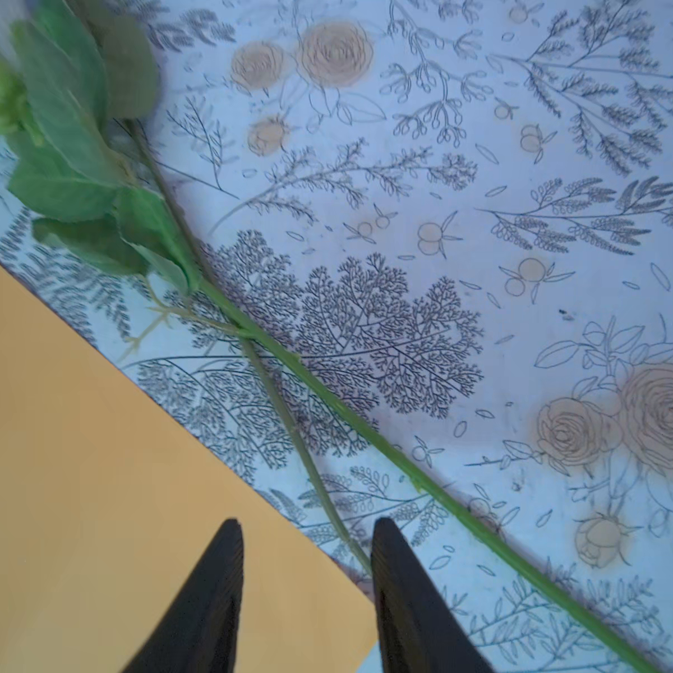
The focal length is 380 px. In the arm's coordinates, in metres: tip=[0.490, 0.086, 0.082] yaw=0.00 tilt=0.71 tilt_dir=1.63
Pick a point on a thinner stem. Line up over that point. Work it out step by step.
Thinner stem: pixel (299, 443)
Going straight down, the gripper lands at: (311, 495)
Offset right in the picture ~ -0.005 m
Offset up in the picture ~ 0.020 m
Picture right, in the arm's axes = (cos(yaw), sin(yaw)) = (cos(0.00), sin(0.00)) = (1.000, 0.000)
Picture up, in the arm's axes = (-sin(yaw), cos(yaw)) = (0.000, 1.000)
Move = offset right * picture right + offset up * picture up = -0.005 * (1.000, 0.000) + 0.020 * (0.000, 1.000) = (-0.005, 0.020) m
Goal = tip + move = (0.490, 0.086) + (-0.005, 0.020) = (0.485, 0.106) m
Distance to move = sqrt((-0.005)**2 + 0.020**2) = 0.021 m
Lined up already (within 0.02 m)? 0.021 >= 0.02, so no
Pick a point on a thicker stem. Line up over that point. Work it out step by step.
Thicker stem: pixel (462, 517)
Going straight down, the gripper lands at: (311, 495)
Offset right in the picture ~ 0.061 m
Offset up in the picture ~ -0.007 m
Picture right, in the arm's axes = (cos(yaw), sin(yaw)) = (cos(0.00), sin(0.00)) = (1.000, 0.000)
Picture up, in the arm's axes = (-sin(yaw), cos(yaw)) = (0.000, 1.000)
Move = offset right * picture right + offset up * picture up = 0.061 * (1.000, 0.000) + (-0.007) * (0.000, 1.000) = (0.061, -0.007) m
Goal = tip + move = (0.490, 0.086) + (0.061, -0.007) = (0.551, 0.079) m
Distance to move = sqrt(0.061**2 + (-0.007)**2) = 0.061 m
Lined up already (within 0.02 m)? 0.061 >= 0.02, so no
